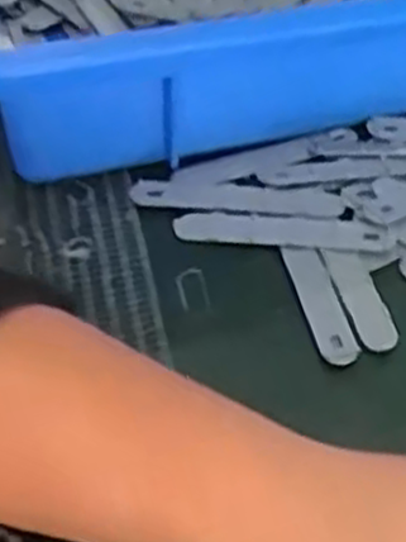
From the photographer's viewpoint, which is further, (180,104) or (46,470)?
(180,104)

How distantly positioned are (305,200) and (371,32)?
80mm

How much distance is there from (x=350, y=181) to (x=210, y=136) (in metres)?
0.068

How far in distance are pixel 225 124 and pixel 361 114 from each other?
71 millimetres

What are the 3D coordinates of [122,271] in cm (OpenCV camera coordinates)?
(-3.4, 0.0, 40.4)

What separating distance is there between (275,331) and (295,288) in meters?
0.023

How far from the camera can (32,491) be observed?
0.877 ft

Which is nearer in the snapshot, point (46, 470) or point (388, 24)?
point (46, 470)

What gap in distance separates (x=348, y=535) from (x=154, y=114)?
210mm

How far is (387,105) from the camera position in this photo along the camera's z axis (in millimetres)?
449

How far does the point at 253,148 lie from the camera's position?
1.473 feet

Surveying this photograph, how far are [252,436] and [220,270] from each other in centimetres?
13.8

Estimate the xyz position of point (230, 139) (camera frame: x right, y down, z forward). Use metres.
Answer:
(0.013, -0.061, 0.436)

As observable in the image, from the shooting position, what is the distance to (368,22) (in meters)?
0.383

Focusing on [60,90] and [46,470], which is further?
[60,90]

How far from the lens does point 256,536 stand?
251 millimetres

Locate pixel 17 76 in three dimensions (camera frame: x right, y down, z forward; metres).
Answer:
(-0.070, -0.074, 0.360)

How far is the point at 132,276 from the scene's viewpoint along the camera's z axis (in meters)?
0.402

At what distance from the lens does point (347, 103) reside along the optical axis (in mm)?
436

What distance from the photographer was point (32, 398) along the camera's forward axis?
25.8 cm

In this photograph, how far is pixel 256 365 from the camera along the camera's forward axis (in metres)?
0.371
